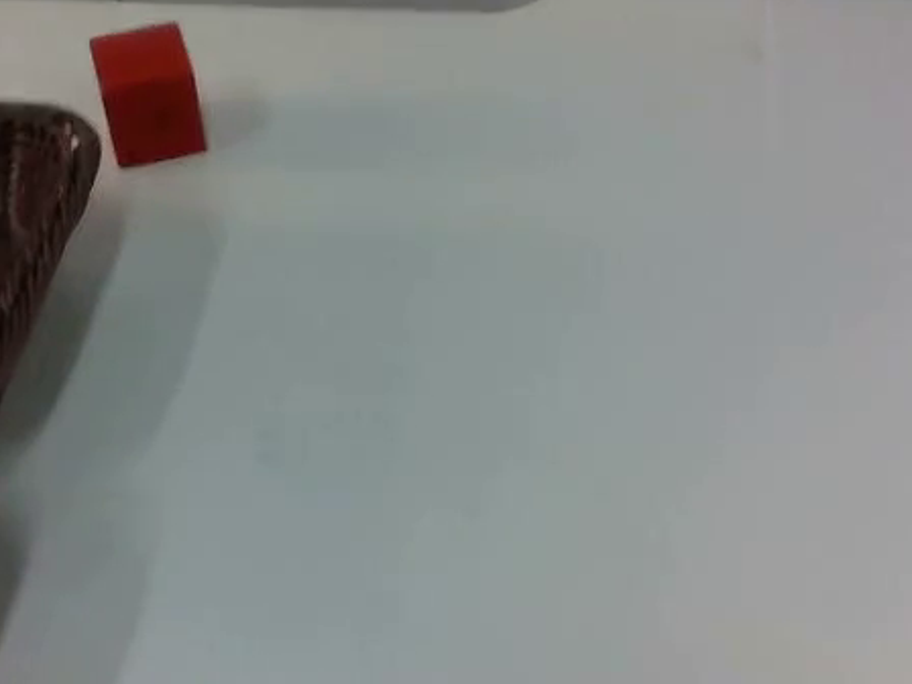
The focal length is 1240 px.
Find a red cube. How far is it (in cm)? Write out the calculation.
Location: (149, 94)
Opposite edges: (135, 32), (163, 159)
Size in the image = sqrt((163 - 135)^2 + (159 - 32)^2) = 130 px
Actual size: about 6.6 cm
Distance = focal length * actual size / size in the image = 1240 * 6.6 / 130 = 63.0 cm
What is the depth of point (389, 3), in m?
0.771
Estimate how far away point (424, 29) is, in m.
0.728
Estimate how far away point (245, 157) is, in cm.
66.0
